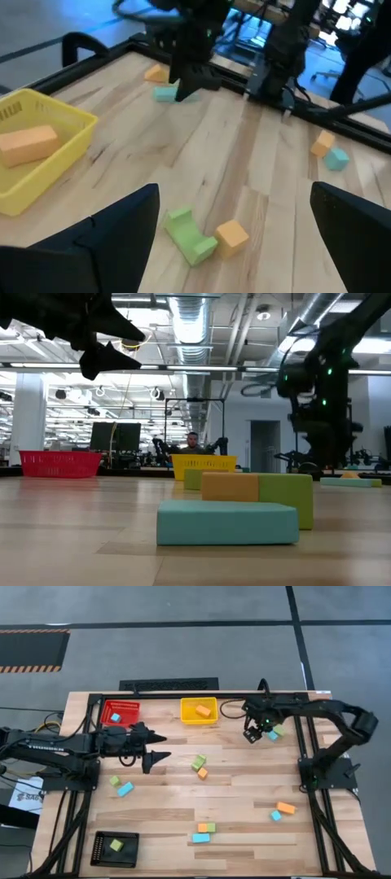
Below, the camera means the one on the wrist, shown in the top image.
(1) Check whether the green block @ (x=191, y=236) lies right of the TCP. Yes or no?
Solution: No
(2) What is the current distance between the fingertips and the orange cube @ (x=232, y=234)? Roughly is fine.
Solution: Distance is 8 inches.
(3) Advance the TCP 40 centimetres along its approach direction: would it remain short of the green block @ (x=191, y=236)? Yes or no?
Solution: No
